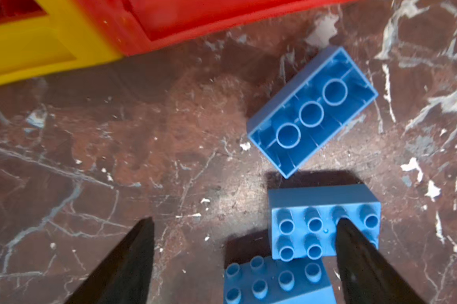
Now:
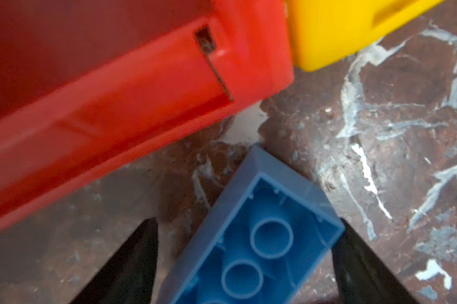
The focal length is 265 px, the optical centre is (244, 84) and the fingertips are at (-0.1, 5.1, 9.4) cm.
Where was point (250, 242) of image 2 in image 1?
[321, 92]
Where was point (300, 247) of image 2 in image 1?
[348, 104]
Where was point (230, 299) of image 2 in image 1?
[300, 126]
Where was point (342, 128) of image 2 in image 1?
[380, 52]
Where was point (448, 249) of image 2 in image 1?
[425, 153]
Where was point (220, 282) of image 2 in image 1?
[297, 114]
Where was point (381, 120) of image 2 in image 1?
[404, 54]
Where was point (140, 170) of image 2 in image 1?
[249, 46]
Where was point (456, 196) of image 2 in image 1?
[437, 117]
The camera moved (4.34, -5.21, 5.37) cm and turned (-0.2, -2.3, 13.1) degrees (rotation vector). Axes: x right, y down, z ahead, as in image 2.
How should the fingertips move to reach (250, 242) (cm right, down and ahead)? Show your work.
In image 1: (321, 92)
Lens distortion: small
Without the rotation = (321, 92) rotated by (0.2, 2.3, -13.1) degrees = (332, 72)
Shift in y = 72 − 242 = -170 px
Pixels from centre = 72 − 84 = -12 px
Depth = (focal length × move down − pixels from centre × move ahead) ÷ shift = (265 × (-5.21) − (-12) × 5.37) ÷ (-170) = (-1380.65 − (-64.44)) ÷ (-170) = -1316.21 ÷ (-170) = 7.7 cm
Right of the camera ≈ 0.2 cm
Down from the camera ≈ 4.3 cm
From the fingertips = (right, down, depth) − fingertips = (0.2, 4.3, 7.7) − (-0.1, 5.1, 9.4) = (0.3, -0.8, -1.7) cm
Between the fingers? maybe
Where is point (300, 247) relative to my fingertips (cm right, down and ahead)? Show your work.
In image 1: (348, 104)
Lens distortion: small
Without the rotation = (348, 104) rotated by (0.2, 2.3, -13.1) degrees = (362, 78)
Shift in y = 78 − 247 = -169 px
Pixels from centre = 78 − 84 = -6 px
Depth = (focal length × move down − pixels from centre × move ahead) ÷ shift = (265 × (-5.21) − (-6) × 5.37) ÷ (-169) = (-1380.65 − (-32.22)) ÷ (-169) = -1348.43 ÷ (-169) = 8.0 cm
Right of the camera ≈ 1.7 cm
Down from the camera ≈ 4.6 cm
From the fingertips = (right, down, depth) − fingertips = (1.7, 4.6, 8.0) − (-0.1, 5.1, 9.4) = (1.8, -0.5, -1.4) cm
Between the fingers? maybe
